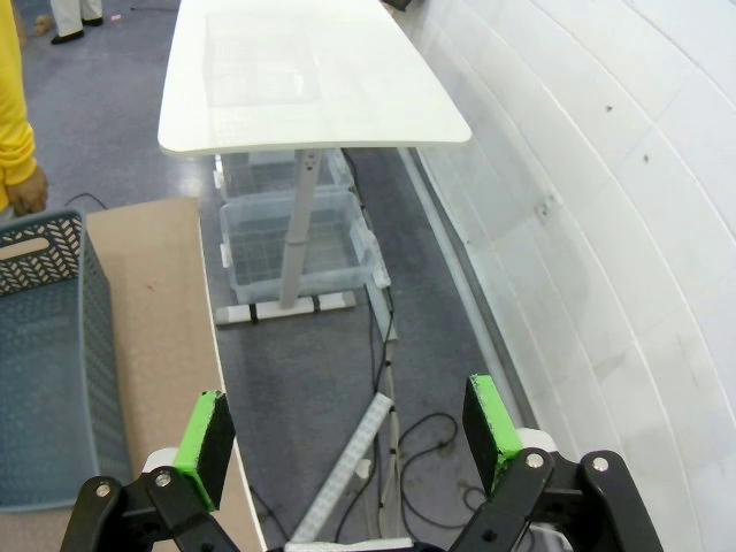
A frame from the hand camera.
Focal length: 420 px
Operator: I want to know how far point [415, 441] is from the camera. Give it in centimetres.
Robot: About 132 centimetres.
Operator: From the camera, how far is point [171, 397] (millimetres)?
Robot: Point [171, 397] sits about 420 millimetres away.
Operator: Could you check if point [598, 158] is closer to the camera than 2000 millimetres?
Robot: yes
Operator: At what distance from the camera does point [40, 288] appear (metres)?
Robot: Its depth is about 0.43 metres.
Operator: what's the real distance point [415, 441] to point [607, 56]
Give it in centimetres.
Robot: It comes to 131 centimetres.
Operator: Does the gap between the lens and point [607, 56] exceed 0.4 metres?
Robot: yes
